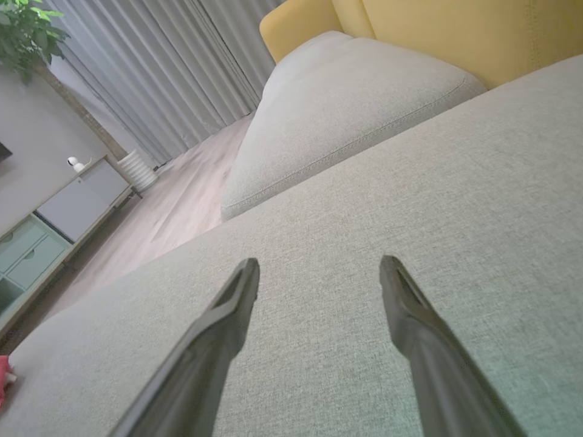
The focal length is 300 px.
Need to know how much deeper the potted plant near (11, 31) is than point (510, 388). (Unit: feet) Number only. 8.0
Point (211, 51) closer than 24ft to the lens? Yes.
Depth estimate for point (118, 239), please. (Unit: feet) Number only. 7.5
